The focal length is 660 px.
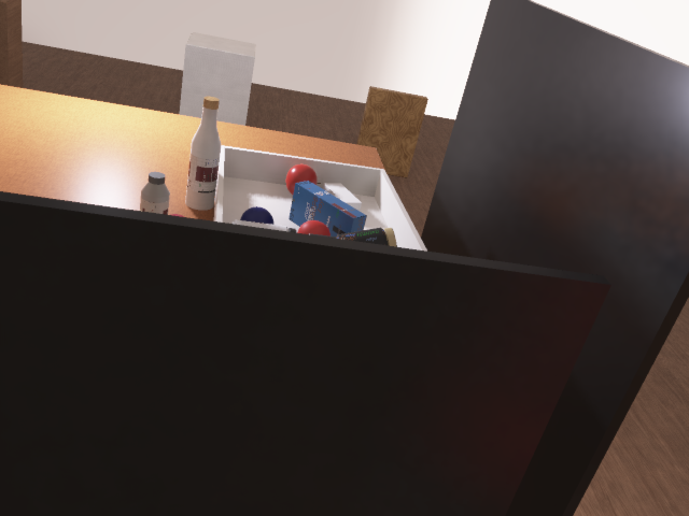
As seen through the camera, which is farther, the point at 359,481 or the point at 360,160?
the point at 360,160

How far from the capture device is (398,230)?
1419 mm

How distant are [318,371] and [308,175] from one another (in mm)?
811

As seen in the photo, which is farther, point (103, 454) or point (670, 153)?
point (670, 153)

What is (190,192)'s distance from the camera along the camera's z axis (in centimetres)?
137.4

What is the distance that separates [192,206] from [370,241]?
1.490 feet

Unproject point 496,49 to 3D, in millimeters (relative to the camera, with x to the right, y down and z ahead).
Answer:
(403, -552, 1748)

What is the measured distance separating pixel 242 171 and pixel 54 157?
16.36 inches

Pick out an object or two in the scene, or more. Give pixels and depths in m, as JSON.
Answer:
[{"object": "box", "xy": [324, 210], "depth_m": 1.342}, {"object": "bottle", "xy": [205, 159], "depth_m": 1.334}]

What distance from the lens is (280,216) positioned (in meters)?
1.433

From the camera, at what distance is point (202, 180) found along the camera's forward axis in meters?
1.354

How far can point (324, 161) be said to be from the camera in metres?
1.583

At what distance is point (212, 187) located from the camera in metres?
1.376

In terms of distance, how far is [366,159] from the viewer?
189.4 cm

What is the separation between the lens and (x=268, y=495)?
0.848 meters

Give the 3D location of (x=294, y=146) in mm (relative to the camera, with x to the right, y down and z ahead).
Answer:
(-141, -315, 1863)

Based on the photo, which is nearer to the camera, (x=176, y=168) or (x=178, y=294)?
(x=178, y=294)

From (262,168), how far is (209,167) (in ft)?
0.778
